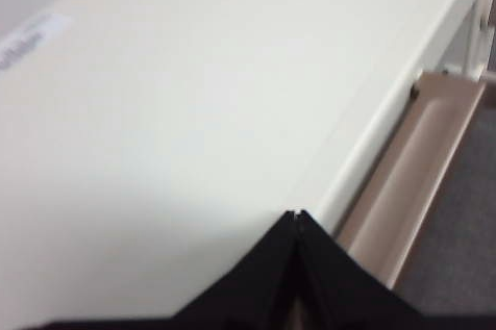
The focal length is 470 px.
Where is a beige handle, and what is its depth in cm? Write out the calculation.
Pixel: (413, 177)
Edges: (380, 158), (439, 186)
Size in the image = √((439 - 380)² + (186 - 158)²) = 65 px
Actual size ≈ 2.3 cm
Depth = focal length · actual size / size in the image = 470 · 2.3 / 65 = 16.6 cm
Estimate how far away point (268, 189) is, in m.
0.155
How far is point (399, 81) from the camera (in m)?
0.181
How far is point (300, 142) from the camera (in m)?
0.167
